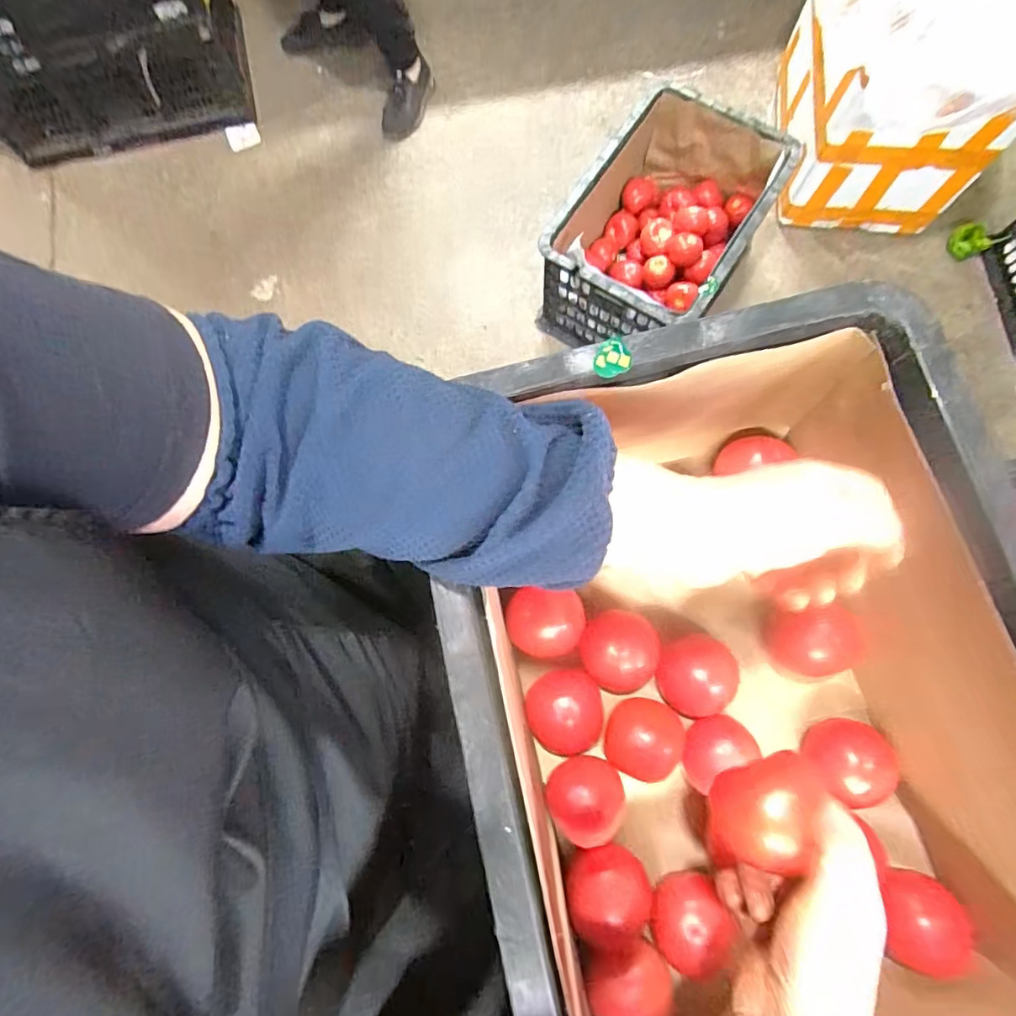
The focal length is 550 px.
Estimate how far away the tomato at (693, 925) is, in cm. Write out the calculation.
Edges: (693, 870), (693, 980)
Physical size ≈ 8.2 cm
Size in the image = 980 - 870 = 110 px
Depth = focal length * physical size / size in the image = 550 * 8.2 / 110 = 41.0 cm
